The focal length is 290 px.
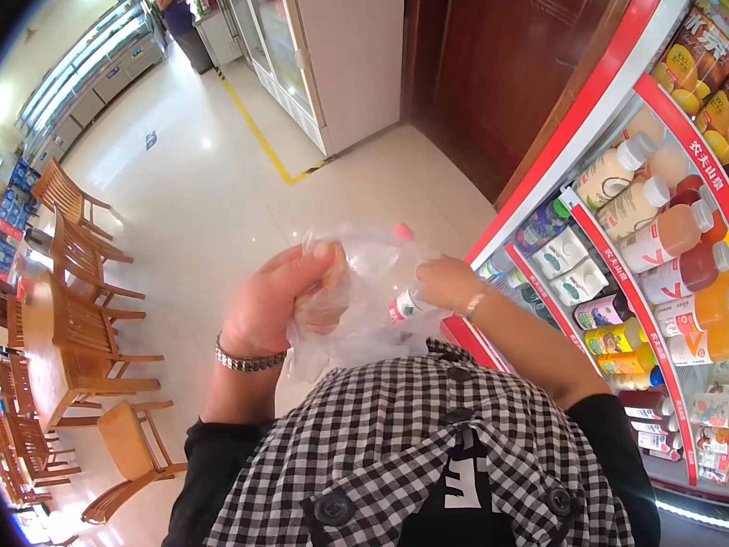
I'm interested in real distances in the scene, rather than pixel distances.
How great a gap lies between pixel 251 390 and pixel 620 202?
1.692ft

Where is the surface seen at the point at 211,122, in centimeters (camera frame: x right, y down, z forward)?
(-139.5, -134.9, 207.0)

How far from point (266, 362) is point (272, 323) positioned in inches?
2.14

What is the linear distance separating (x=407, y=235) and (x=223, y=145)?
214.6 cm

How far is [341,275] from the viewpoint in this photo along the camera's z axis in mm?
226

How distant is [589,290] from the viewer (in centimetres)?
44.7

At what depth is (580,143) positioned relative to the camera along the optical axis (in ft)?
0.893

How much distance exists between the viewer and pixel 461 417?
0.182 m

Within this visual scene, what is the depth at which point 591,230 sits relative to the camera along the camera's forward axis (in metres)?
0.349

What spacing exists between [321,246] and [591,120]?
1.150ft

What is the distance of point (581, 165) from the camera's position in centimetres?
36.9

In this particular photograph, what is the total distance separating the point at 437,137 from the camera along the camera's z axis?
5.276 feet

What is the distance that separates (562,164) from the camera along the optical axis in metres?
0.325

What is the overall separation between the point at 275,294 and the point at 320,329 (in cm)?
5.7

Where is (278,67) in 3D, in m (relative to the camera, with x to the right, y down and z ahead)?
(-0.529, -1.202, 1.322)

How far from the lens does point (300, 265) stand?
0.199m

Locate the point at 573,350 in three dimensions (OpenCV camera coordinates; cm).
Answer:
(25.7, 9.6, 28.1)
